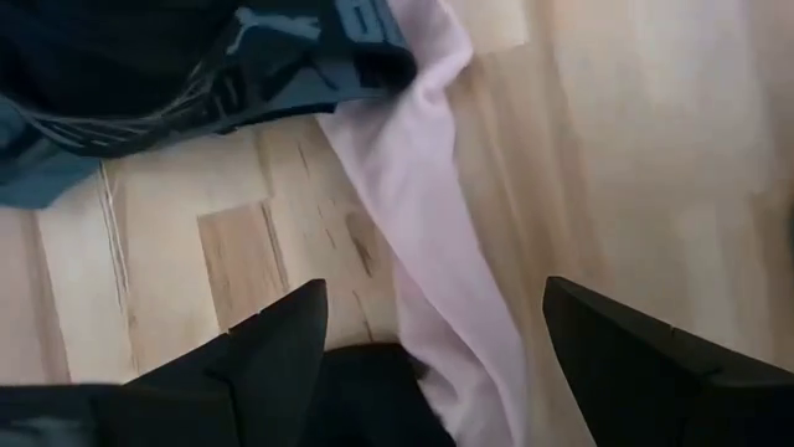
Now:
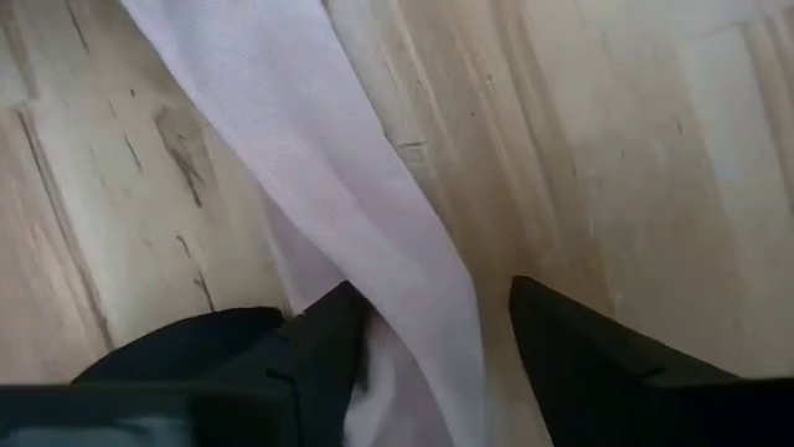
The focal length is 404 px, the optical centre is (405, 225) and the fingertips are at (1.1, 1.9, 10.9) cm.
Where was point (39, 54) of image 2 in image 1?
[277, 171]
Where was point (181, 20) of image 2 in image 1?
[370, 168]
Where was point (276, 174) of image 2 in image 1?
[412, 262]
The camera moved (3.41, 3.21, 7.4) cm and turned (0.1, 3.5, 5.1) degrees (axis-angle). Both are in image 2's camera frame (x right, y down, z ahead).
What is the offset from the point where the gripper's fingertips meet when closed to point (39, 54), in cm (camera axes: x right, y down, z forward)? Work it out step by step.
Same point in image 1: (277, 171)
Lens distortion: small
With the camera's turn undone = (277, 171) rotated by (-0.1, -3.5, -5.1) degrees = (245, 183)
Shift in x = 245 - 39 = 206 px
Pixels from centre = 245 - 405 = -160 px
Depth = (focal length × move right - pixels from centre × move ahead) / shift = (404 × 3.41 - (-160) × 7.4) / 206 = (1377.64 - (-1184)) / 206 = 2561.64 / 206 = 12.4 cm
Right of the camera ≈ -11.4 cm
Down from the camera ≈ -5.3 cm
Offset = (right, down, depth) - fingertips = (-11.4, -5.3, 12.4) - (1.1, 1.9, 10.9) = (-12.5, -7.2, 1.5) cm
Between the fingers? no
